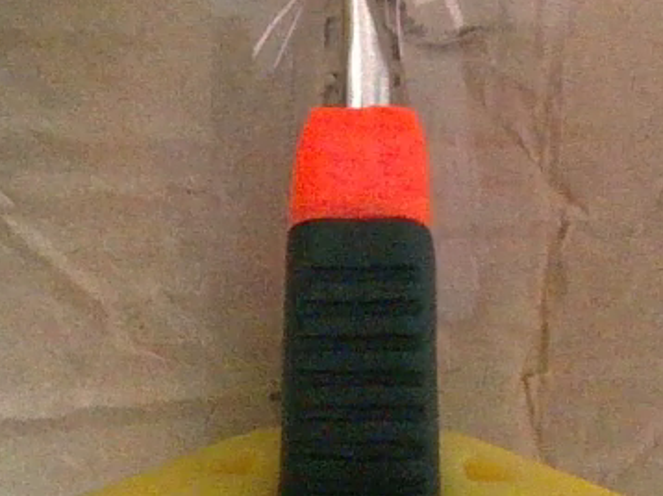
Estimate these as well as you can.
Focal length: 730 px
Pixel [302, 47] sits 8.3 cm from the camera.
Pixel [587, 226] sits 9.1 cm from the camera.
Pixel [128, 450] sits 9.3 cm from the camera.
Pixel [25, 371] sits 8.9 cm from the camera.
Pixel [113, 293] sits 8.7 cm from the camera.
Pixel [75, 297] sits 8.6 cm from the camera.
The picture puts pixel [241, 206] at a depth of 8.6 cm.
